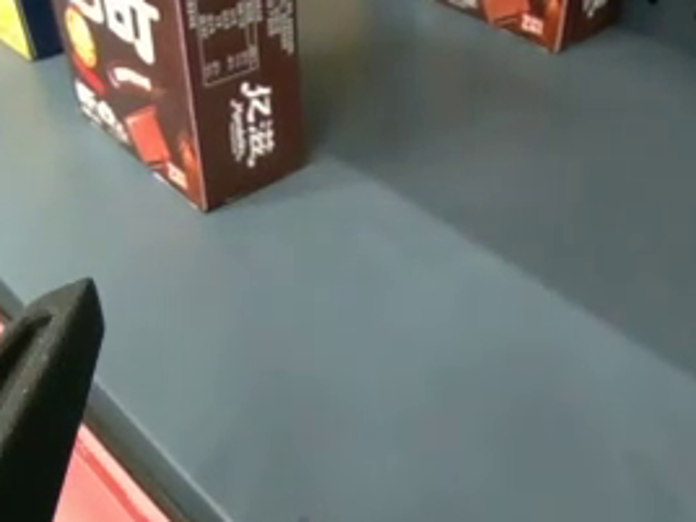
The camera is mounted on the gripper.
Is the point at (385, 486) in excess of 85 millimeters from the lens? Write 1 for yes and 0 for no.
1
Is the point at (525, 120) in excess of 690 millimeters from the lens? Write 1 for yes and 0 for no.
0
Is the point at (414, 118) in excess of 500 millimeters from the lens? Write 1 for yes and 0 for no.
0
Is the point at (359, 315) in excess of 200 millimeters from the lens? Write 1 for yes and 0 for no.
1
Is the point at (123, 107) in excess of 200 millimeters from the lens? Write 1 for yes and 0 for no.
1
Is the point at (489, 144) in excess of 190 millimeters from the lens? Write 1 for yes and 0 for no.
1
